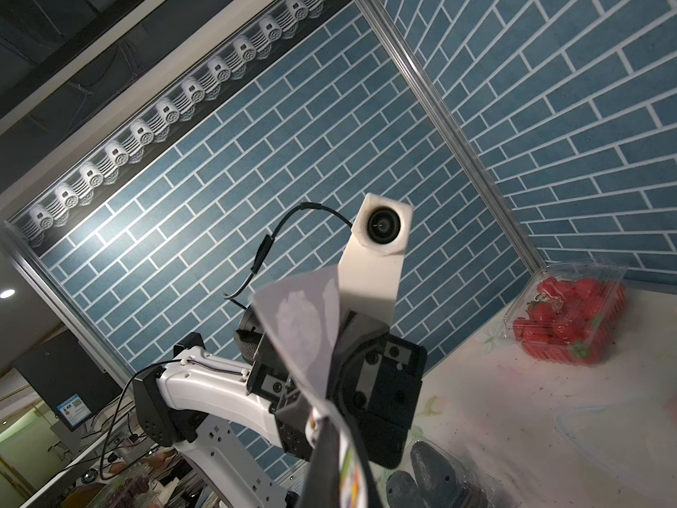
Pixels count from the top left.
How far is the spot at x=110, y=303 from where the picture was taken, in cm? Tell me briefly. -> The distance from the camera to the spot at x=110, y=303 is 70.6 centimetres.
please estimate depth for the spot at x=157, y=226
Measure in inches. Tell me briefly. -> Looking through the camera, the spot at x=157, y=226 is about 27.8 inches away.
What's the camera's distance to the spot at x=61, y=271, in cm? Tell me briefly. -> The camera is separated from the spot at x=61, y=271 by 68.9 centimetres.
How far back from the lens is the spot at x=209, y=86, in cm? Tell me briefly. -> From the lens, the spot at x=209, y=86 is about 70.3 centimetres away.
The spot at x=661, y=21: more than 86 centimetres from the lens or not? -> no
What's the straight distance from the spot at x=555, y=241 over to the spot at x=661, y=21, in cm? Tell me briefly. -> Measured point to point, the spot at x=555, y=241 and the spot at x=661, y=21 are 43.8 centimetres apart.
